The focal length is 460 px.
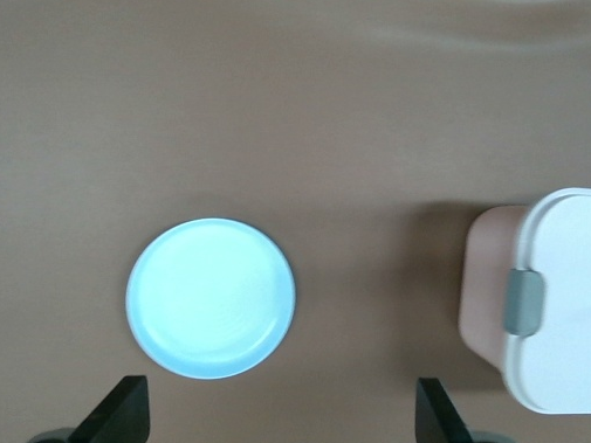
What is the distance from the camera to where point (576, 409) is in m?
0.456

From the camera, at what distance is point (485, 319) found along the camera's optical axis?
51.3cm

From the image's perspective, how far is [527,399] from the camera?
1.469 ft

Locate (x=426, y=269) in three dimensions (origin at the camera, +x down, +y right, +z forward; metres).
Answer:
(0.062, 0.170, 0.582)

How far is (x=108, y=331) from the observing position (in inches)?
20.25

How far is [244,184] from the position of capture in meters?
0.533

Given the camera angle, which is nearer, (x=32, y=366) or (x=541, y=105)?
(x=32, y=366)

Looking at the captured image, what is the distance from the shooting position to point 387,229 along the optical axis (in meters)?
0.569

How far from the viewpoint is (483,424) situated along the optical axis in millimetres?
612

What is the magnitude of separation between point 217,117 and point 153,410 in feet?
1.145

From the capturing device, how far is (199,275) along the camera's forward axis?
1.722ft

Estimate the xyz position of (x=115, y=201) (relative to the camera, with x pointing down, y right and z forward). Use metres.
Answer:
(-0.022, -0.199, 0.508)

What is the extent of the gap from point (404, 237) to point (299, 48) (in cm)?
26.4

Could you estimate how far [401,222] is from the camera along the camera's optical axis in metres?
0.572

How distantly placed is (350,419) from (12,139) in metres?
0.510

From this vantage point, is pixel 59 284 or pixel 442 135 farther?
pixel 442 135

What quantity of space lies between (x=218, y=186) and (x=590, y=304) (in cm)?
41.8

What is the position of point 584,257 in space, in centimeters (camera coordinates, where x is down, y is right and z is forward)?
(3.7, 29.2, 44.5)

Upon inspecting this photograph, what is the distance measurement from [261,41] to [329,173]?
17.1 centimetres

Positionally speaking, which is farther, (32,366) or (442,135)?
(442,135)

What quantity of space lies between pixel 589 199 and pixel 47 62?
576 mm
